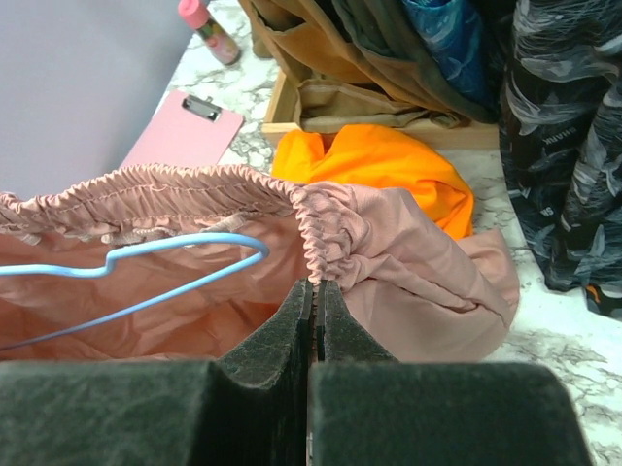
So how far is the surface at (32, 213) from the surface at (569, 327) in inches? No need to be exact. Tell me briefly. Somewhere around 19 inches.
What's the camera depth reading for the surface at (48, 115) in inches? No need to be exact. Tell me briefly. Around 29 inches.
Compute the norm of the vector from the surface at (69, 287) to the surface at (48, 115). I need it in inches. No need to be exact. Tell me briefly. Straight line: 25 inches.
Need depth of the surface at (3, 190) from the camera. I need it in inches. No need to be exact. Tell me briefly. Around 28 inches.
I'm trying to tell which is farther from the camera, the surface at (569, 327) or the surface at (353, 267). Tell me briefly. The surface at (569, 327) is the more distant one.
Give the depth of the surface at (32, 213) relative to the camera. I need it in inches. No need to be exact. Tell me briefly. It's about 8 inches away.
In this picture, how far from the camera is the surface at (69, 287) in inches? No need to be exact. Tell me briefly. About 9 inches from the camera.
